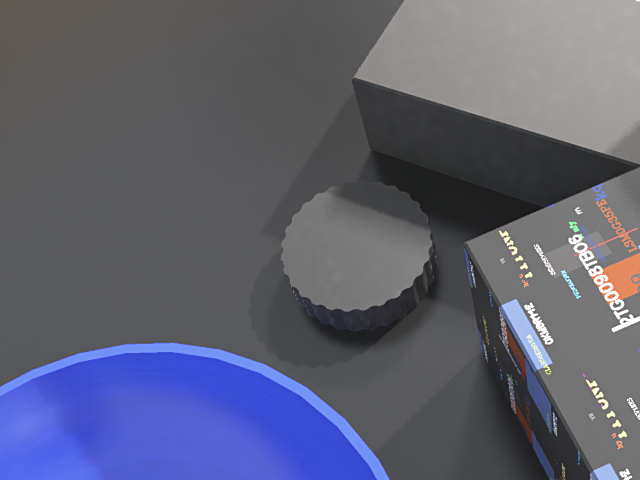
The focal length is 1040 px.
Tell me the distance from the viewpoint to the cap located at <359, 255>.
Estimated at 36.0 centimetres.
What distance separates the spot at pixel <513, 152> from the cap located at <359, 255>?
6.3 centimetres or so.
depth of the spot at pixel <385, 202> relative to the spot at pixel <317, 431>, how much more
The spot at pixel <385, 202> is farther by 6.4 centimetres.
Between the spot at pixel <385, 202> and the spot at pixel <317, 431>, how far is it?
9.8 centimetres or so.
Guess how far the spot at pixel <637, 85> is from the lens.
That's 34.0 centimetres.
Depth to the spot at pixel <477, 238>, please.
29.0 centimetres.
